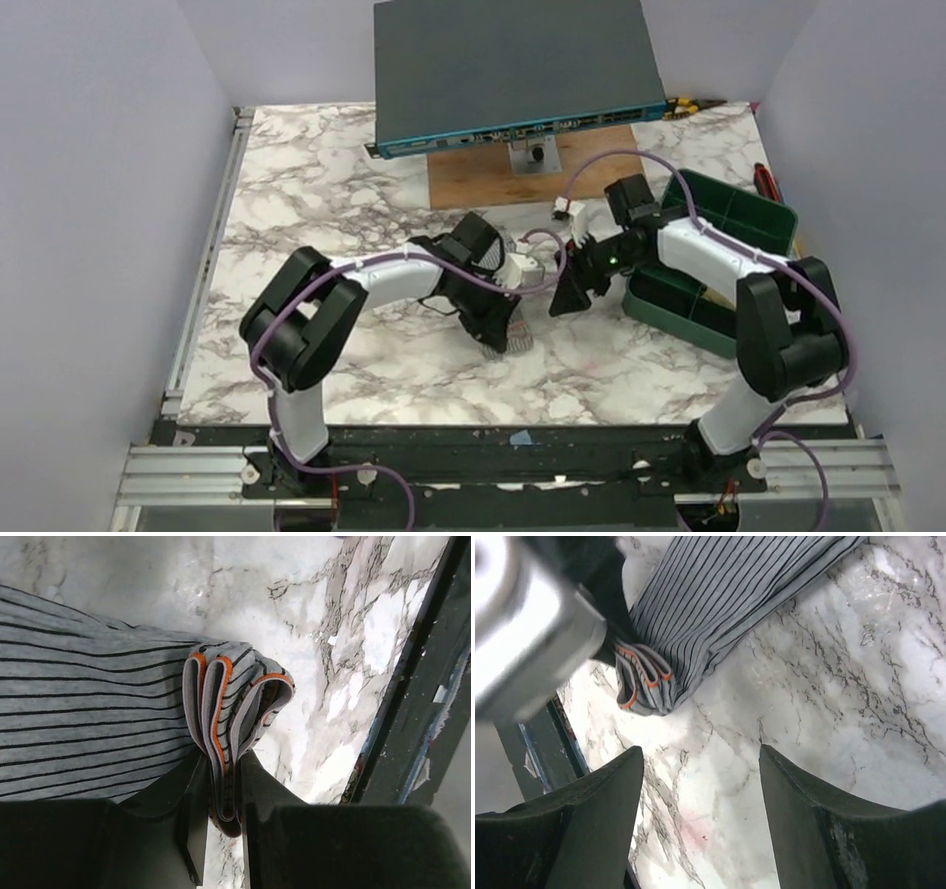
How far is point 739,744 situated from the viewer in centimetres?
20.5

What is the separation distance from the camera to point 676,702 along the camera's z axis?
0.217 metres

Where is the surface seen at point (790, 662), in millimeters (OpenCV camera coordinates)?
(49, -32, 179)

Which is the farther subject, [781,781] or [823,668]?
[823,668]

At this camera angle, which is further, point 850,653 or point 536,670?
point 850,653

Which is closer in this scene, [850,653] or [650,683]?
[850,653]

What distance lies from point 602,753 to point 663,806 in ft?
0.280

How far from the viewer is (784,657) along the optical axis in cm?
18.0

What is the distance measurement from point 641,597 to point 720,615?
65 millimetres

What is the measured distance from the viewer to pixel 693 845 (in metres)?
0.242

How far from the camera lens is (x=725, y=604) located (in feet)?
0.581

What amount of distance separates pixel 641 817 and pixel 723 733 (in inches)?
4.99

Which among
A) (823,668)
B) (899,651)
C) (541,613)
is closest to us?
(541,613)

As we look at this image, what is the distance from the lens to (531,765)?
13.94 inches

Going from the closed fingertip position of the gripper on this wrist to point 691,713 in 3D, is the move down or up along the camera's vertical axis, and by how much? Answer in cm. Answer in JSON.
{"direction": "up", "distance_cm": 2.1}

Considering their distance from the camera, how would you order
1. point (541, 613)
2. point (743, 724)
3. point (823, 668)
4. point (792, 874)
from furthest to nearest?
point (743, 724)
point (823, 668)
point (792, 874)
point (541, 613)

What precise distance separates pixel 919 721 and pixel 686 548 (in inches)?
6.58

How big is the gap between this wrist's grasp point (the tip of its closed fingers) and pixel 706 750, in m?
0.072

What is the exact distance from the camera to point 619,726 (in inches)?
10.51

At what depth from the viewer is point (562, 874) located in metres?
0.070

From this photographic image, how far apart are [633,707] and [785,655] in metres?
0.104

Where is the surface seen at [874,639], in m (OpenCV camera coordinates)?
(0.087, -0.040, 0.154)

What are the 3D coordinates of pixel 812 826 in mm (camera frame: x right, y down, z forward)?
(25, 28, 71)

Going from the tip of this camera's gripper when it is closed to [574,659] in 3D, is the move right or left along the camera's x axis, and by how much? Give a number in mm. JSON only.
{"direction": "left", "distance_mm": 31}

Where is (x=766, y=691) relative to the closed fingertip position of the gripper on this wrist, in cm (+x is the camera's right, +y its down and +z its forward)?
(4.1, -3.5, 4.1)

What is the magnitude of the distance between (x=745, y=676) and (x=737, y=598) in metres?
0.050

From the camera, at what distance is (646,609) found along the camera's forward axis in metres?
0.202
